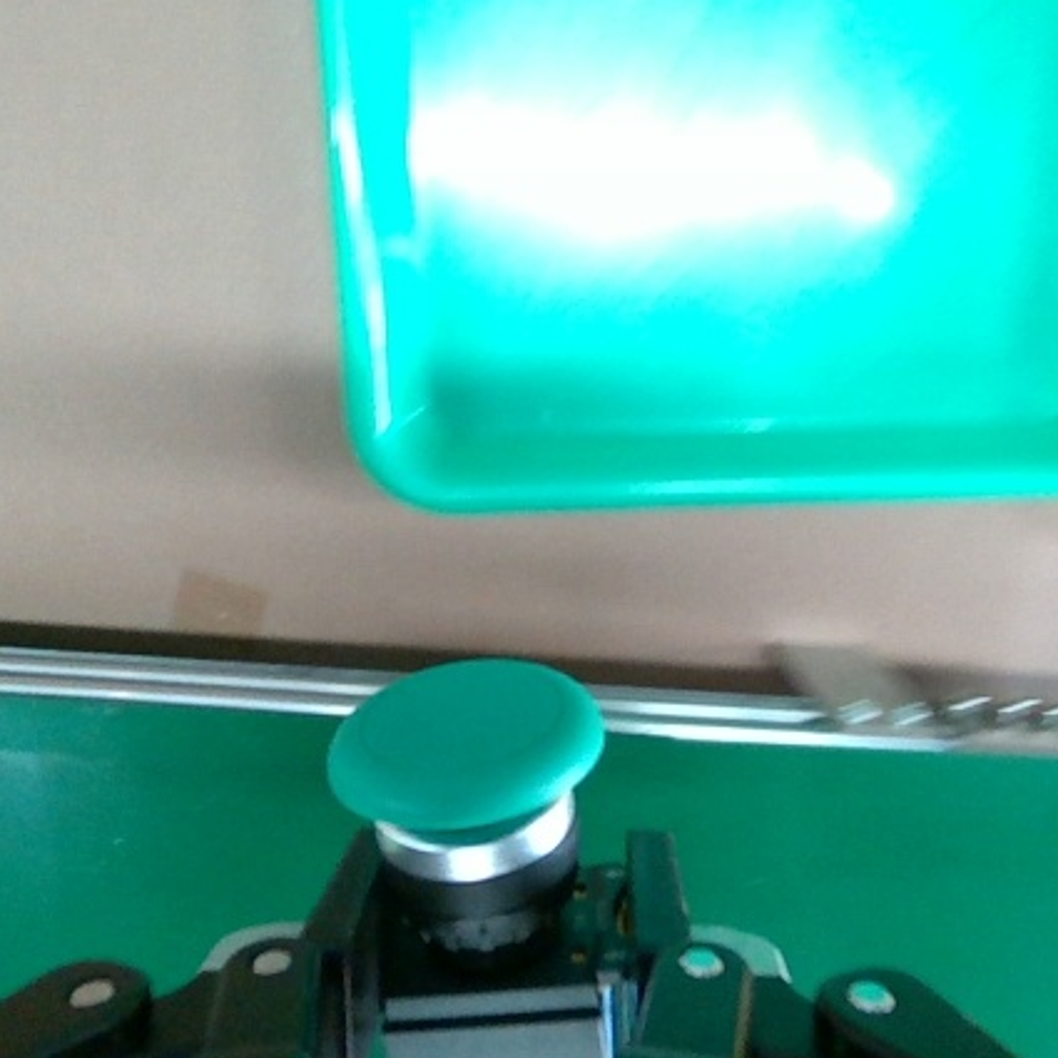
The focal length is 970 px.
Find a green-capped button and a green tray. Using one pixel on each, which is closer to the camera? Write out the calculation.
Green-capped button: at (471, 745), depth ~ 13.1 cm
Green tray: at (715, 217), depth ~ 29.6 cm
Comparison: 13.1 < 29.6
Closer: green-capped button
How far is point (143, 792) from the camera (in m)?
0.264
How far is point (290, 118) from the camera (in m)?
0.284
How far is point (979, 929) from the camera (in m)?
0.287
